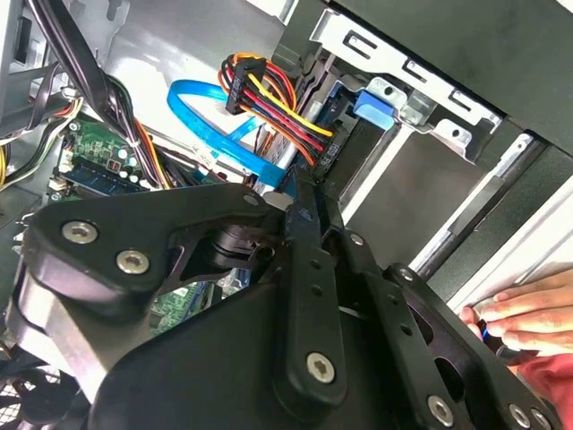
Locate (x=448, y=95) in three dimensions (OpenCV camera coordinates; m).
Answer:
(0.062, -0.045, 0.134)

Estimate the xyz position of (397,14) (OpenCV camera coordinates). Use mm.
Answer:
(38, -66, 117)

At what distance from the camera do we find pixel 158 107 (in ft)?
0.98

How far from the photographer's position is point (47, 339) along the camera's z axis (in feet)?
0.23

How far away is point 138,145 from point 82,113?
0.314ft

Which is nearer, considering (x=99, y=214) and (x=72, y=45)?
(x=99, y=214)

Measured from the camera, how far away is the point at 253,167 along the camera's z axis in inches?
5.88

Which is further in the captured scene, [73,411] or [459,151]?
[73,411]

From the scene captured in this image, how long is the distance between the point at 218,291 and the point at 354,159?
21.8 centimetres

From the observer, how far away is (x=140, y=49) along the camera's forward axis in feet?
0.91

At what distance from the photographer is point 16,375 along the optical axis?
31.6cm

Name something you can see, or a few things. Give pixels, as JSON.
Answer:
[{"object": "blue data cable", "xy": [204, 133]}]

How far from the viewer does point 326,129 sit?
0.15 metres

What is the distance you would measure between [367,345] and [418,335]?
1.2cm

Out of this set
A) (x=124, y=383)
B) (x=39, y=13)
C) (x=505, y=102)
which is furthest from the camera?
(x=39, y=13)

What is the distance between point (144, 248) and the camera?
7.3 centimetres

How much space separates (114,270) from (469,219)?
148 millimetres

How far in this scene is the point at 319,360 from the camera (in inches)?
2.51
